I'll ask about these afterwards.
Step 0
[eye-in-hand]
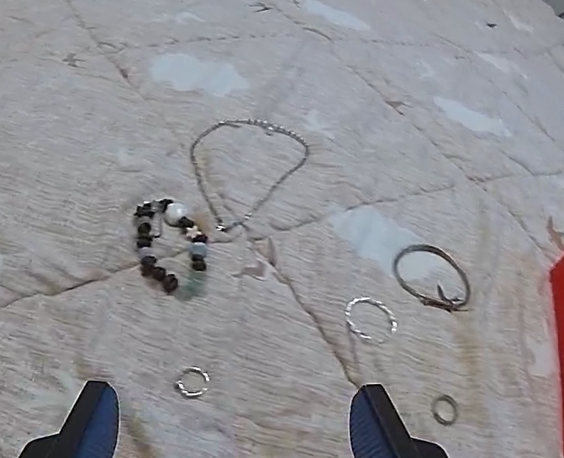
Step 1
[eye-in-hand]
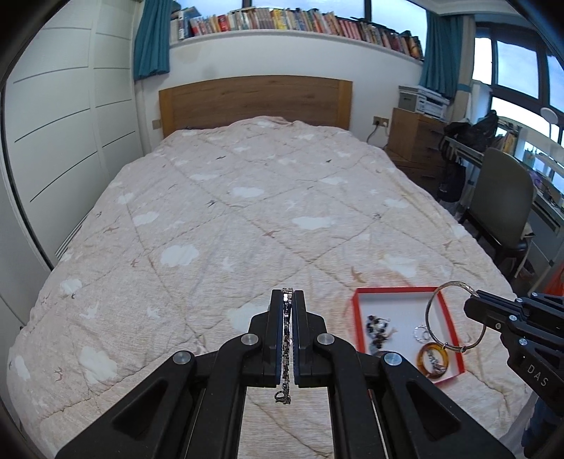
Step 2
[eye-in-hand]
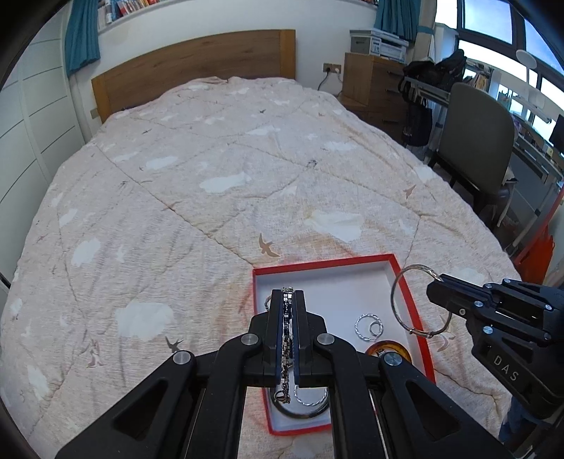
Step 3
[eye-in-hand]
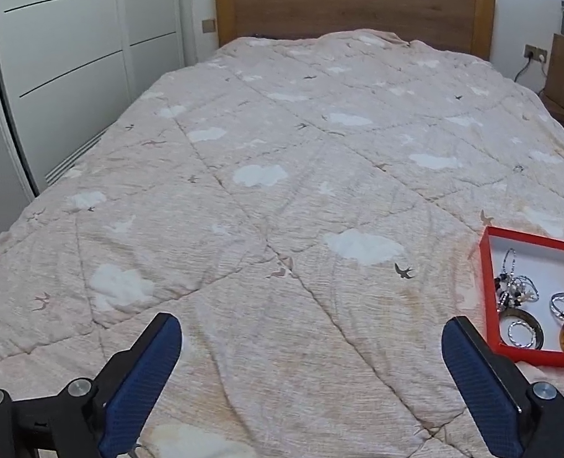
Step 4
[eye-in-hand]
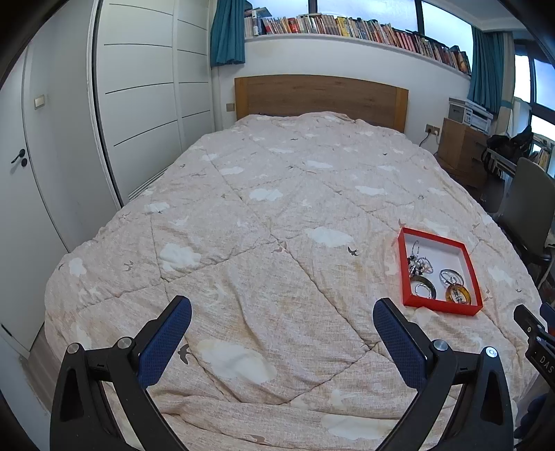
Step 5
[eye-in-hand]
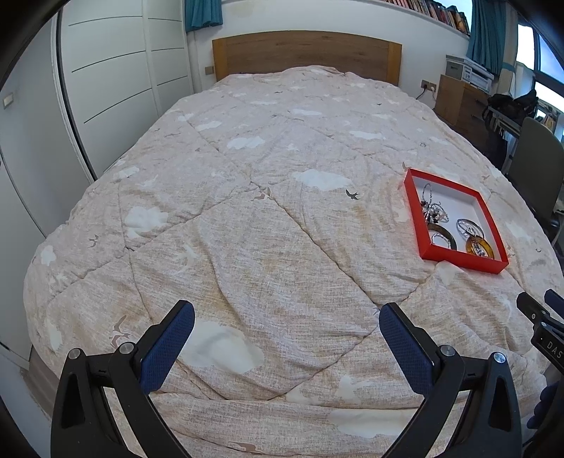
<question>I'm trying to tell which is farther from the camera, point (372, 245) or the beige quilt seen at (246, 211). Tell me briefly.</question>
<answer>Probably the beige quilt seen at (246, 211).</answer>
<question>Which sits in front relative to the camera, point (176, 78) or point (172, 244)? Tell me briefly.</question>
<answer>Point (172, 244).</answer>
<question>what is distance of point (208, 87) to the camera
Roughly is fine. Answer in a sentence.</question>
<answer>Its depth is about 1555 mm.</answer>
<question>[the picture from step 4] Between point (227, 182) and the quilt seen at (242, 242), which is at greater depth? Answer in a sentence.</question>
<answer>Point (227, 182) is the more distant one.</answer>
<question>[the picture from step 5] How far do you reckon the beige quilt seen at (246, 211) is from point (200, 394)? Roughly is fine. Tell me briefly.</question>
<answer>Just about 277 mm.</answer>
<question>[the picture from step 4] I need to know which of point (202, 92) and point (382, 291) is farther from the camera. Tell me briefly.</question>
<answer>Farther: point (202, 92)</answer>
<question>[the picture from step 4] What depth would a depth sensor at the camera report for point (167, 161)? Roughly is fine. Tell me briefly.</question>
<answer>About 1259 mm from the camera.</answer>
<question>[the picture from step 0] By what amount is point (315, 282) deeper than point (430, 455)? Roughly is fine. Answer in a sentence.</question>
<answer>Point (315, 282) is farther by 280 mm.</answer>
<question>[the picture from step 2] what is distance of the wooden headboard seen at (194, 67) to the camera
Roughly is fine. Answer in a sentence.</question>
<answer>Its depth is about 1051 mm.</answer>
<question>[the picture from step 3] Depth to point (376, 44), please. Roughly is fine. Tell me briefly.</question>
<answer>Maybe 1339 mm.</answer>
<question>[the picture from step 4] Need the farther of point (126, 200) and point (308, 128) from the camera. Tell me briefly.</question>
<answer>Point (308, 128).</answer>
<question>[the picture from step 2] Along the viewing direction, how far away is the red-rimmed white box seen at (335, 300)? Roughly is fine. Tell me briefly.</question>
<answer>Around 287 mm.</answer>
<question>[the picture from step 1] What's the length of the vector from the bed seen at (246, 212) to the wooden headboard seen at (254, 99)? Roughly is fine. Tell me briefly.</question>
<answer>Best guess: 1267 mm.</answer>
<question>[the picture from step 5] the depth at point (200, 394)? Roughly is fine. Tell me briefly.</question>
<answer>About 181 mm from the camera.</answer>
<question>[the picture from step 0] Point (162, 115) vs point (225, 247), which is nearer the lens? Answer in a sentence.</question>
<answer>It looks like point (225, 247) is nearer.</answer>
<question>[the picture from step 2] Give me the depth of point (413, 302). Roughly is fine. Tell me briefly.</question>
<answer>Looks like 247 mm.</answer>
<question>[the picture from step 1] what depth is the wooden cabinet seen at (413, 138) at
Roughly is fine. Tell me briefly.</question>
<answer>Approximately 1402 mm.</answer>
